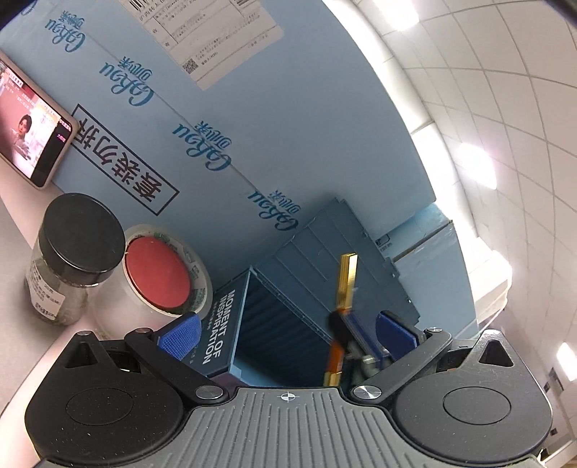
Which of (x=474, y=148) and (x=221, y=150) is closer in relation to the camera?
(x=221, y=150)

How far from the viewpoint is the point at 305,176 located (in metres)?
0.228

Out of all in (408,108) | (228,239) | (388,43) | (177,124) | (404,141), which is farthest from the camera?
(408,108)

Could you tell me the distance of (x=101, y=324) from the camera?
170 mm

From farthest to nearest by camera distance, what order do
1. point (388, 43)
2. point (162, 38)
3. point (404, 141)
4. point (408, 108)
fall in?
1. point (408, 108)
2. point (388, 43)
3. point (404, 141)
4. point (162, 38)

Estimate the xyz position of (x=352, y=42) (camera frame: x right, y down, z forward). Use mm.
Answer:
(47, -155, 154)

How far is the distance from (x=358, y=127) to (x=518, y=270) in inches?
193.95

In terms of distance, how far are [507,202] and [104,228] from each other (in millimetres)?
4087

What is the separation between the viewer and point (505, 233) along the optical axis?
327.3cm

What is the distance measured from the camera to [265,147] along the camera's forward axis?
0.677ft

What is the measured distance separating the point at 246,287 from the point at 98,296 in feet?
0.407

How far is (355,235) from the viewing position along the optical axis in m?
0.245

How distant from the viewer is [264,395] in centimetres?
6.1

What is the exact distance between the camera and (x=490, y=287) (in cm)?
38.0

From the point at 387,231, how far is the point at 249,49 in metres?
0.220

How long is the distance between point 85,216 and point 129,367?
0.335 feet

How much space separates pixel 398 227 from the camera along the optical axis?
0.276 metres

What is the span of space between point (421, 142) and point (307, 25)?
436.7 centimetres

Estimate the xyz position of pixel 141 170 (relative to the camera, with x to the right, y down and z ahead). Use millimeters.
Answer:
(-129, -68, 202)

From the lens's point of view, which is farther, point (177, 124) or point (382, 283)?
point (382, 283)

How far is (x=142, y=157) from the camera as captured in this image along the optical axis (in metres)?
0.195

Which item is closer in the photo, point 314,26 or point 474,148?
point 314,26

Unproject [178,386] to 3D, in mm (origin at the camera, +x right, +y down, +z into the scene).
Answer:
(-30, 38, 62)
